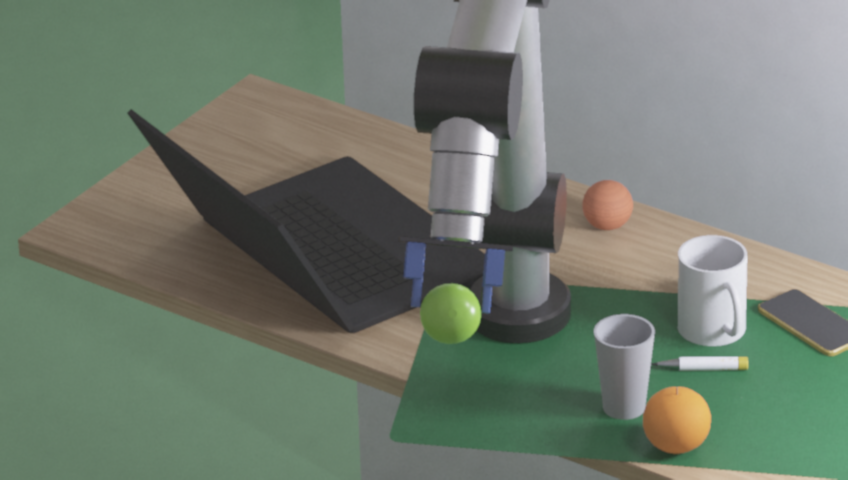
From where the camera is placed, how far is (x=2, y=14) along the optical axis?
24.815ft

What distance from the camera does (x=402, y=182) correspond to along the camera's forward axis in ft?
17.455

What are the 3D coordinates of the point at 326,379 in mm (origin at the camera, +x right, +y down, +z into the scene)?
(-161, 230, 6487)

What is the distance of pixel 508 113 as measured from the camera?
176.17 inches

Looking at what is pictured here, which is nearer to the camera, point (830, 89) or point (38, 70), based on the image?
point (830, 89)

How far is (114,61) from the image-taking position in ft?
24.273

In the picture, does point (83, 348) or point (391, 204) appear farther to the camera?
point (83, 348)

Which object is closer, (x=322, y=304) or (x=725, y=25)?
(x=322, y=304)

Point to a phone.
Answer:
(808, 321)

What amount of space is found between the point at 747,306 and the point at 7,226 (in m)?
2.198

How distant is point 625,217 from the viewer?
5.177 m

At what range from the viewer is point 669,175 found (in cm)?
553.3

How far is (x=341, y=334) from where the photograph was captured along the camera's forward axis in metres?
5.012

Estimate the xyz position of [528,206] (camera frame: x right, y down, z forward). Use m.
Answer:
(0.130, -0.042, 4.898)

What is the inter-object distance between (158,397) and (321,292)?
5.071ft

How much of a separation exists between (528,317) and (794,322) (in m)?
0.339

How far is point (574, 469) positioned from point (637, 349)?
1.166 metres

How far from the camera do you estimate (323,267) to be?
16.811ft

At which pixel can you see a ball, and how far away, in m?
[607,205], 5.161 m
